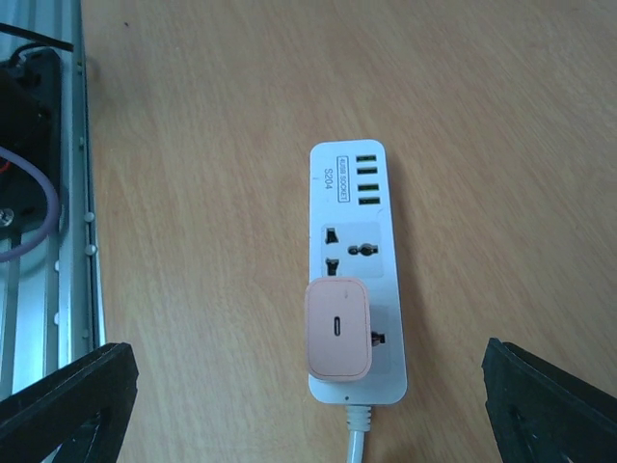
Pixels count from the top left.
point x=390, y=321 distance to camera (millimetres) = 197
point x=512, y=399 depth (millimetres) = 81
point x=252, y=126 observed depth (millimetres) = 305
